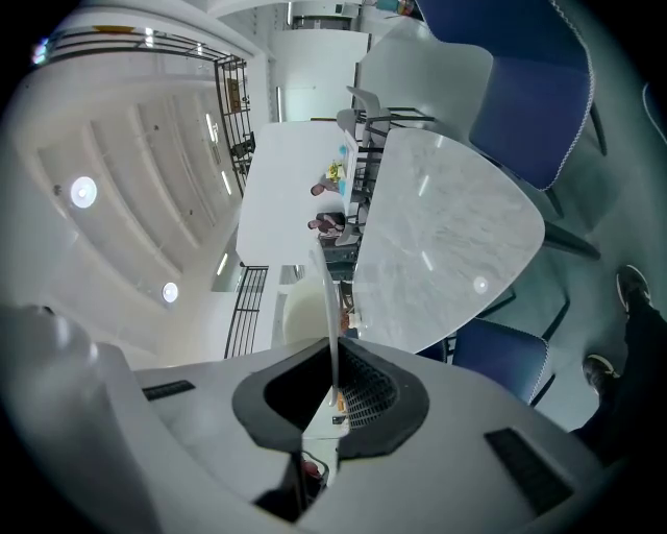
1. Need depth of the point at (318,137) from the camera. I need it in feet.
about 7.7ft
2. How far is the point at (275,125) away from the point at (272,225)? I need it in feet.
about 7.6ft
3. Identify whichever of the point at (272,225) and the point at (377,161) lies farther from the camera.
the point at (272,225)
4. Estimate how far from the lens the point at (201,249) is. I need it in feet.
about 17.4ft
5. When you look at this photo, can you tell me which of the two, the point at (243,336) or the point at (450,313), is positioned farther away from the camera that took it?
the point at (243,336)
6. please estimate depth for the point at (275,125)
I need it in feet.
about 7.1ft
